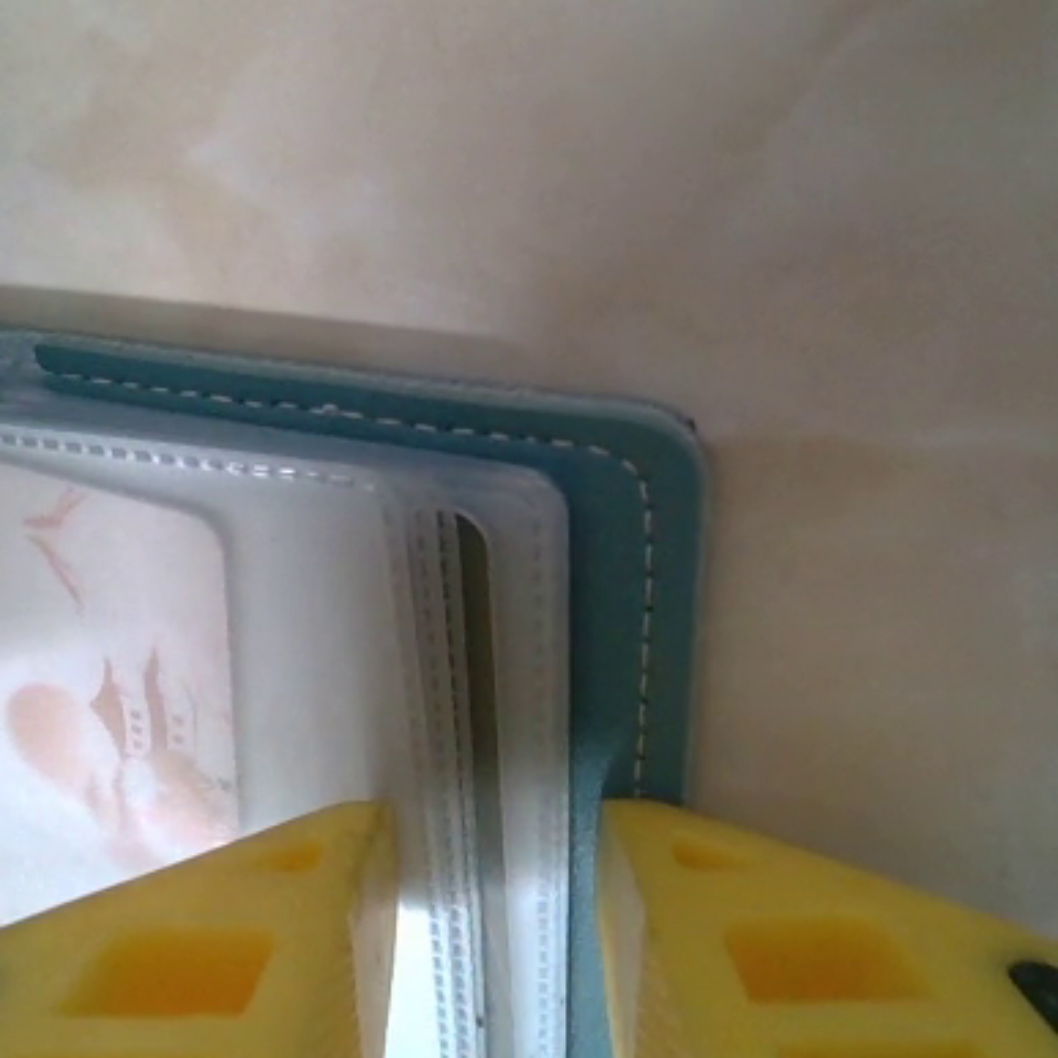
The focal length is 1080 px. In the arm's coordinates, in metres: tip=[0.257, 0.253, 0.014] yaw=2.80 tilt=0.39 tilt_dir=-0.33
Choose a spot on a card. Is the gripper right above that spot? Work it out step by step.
Card: pixel (6, 649)
Spot straight below the gripper: (502, 850)
Offset right in the image: about -0.047 m
Offset up in the image: about 0.012 m
Image right, in the arm's axes = (cos(yaw), sin(yaw)) = (cos(2.80), sin(2.80)) = (-0.942, 0.335)
Image up, in the arm's axes = (-sin(yaw), cos(yaw)) = (-0.335, -0.942)
Move = offset right * image right + offset up * image up = -0.047 * (-0.942, 0.335) + 0.012 * (-0.335, -0.942) = (0.040, -0.027) m
New position = tip + move = (0.257, 0.253) + (0.040, -0.027) = (0.297, 0.226) m
Length of the move = sqrt(0.040^2 + (-0.027)^2) = 0.048 m
Lined up (within 0.02 m)? 0.048 >= 0.02, so no
